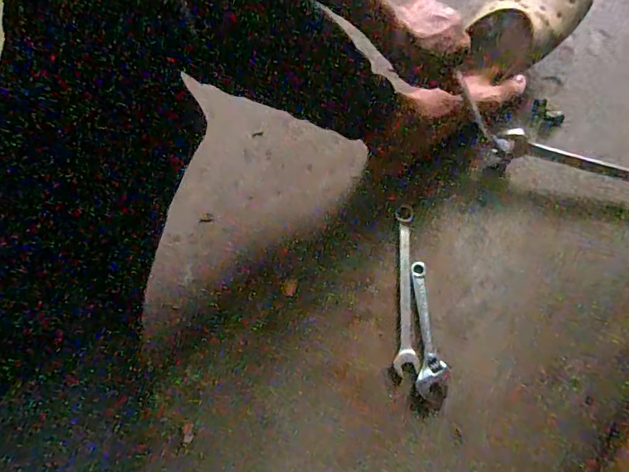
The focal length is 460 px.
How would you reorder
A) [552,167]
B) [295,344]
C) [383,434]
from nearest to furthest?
1. [383,434]
2. [295,344]
3. [552,167]

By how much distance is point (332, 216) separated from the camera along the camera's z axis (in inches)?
23.28

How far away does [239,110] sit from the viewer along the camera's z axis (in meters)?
0.617

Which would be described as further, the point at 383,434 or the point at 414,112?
the point at 414,112

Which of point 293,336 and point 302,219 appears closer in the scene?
point 293,336

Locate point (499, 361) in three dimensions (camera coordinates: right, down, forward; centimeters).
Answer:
(20.7, 14.0, 52.1)

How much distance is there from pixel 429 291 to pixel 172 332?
0.298m

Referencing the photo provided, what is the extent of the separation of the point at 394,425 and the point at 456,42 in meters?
0.383

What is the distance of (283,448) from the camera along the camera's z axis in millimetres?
435

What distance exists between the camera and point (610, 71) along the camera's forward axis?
684mm

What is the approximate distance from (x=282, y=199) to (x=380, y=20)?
10.55 inches

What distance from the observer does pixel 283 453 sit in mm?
431

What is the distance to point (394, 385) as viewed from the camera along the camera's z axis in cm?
50.6

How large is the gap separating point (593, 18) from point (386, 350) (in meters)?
0.574

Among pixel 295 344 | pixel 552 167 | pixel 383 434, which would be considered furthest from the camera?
pixel 552 167

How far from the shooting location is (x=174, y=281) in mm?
539

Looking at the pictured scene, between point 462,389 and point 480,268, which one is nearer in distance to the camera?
point 462,389

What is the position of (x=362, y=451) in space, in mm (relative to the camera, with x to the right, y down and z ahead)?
(47, 211, 453)

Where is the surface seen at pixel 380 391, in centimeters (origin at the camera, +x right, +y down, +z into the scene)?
(7.2, 16.8, 50.1)

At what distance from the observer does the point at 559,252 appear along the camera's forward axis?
569mm

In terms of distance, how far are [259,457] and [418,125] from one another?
39.1 centimetres

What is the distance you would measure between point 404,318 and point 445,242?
0.107m

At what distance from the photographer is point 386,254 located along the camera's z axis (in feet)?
1.877
